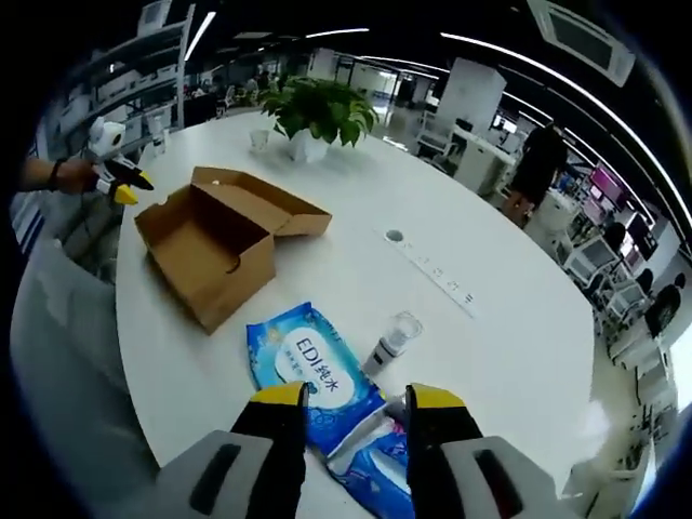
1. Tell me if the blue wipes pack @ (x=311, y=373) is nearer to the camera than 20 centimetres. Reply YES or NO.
NO
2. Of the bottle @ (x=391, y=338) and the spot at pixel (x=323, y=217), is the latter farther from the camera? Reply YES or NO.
YES
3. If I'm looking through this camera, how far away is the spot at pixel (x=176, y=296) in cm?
30.2
